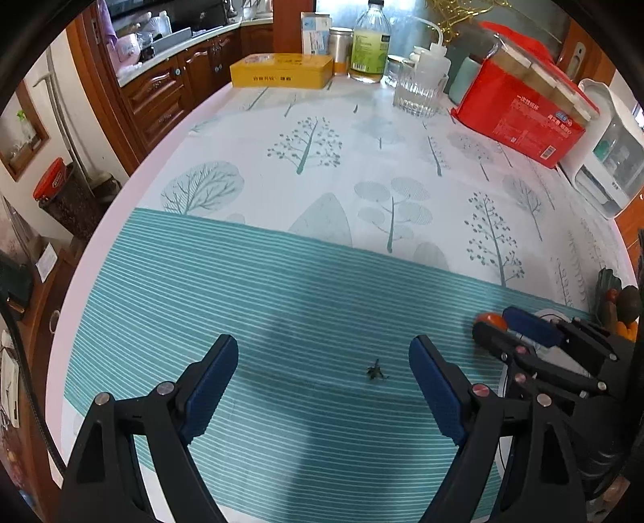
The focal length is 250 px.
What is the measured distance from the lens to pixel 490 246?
21.7 centimetres

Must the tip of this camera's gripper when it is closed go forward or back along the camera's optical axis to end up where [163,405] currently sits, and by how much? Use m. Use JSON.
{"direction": "back", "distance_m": 0.070}

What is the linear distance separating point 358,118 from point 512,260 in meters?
0.276

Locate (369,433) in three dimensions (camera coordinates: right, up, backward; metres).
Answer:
(0.034, -0.111, -0.142)

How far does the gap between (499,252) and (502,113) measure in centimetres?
28.6

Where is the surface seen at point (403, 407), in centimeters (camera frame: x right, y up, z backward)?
(5.9, -9.6, -15.1)

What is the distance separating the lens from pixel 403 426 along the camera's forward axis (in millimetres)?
144

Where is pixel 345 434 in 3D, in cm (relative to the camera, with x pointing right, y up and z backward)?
(1.7, -11.0, -14.2)

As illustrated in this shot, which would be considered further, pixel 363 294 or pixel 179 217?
pixel 179 217

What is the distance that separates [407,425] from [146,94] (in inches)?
56.22

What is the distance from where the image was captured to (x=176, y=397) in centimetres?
6.7

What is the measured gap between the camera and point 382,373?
0.162m

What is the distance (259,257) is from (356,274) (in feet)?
0.260

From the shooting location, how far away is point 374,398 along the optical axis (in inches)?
6.04

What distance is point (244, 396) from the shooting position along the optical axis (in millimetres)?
150

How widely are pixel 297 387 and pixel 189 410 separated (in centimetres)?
10.0

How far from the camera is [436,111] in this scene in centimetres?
35.0

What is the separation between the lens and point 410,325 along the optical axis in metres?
0.178

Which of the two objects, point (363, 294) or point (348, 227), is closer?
point (363, 294)

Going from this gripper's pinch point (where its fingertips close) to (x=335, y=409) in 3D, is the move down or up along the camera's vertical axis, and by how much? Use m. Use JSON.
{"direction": "down", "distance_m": 0.058}

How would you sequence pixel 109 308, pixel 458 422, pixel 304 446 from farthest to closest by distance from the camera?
1. pixel 109 308
2. pixel 304 446
3. pixel 458 422

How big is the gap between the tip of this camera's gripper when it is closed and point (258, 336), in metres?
0.060

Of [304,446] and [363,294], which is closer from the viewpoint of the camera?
[304,446]

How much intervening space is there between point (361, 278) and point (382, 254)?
0.030 meters

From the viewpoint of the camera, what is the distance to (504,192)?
0.261 meters

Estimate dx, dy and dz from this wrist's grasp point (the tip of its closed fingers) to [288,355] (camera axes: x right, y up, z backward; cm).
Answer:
(-2.2, -2.3, -3.5)

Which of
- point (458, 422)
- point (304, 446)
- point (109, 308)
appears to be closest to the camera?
point (458, 422)
